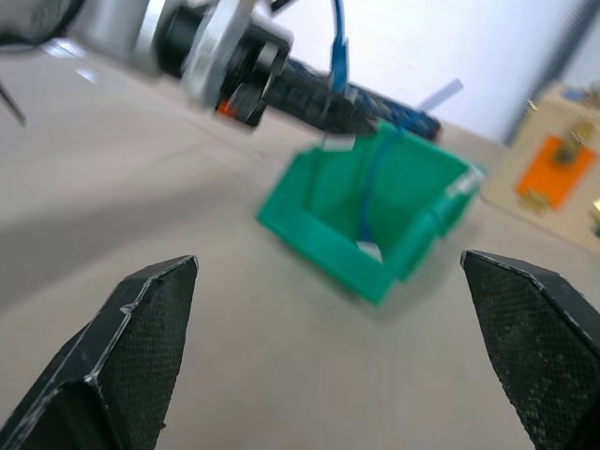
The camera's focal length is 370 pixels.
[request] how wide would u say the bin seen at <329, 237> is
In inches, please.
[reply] approx. 4.5 in
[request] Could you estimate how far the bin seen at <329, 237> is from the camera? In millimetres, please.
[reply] approx. 276 mm
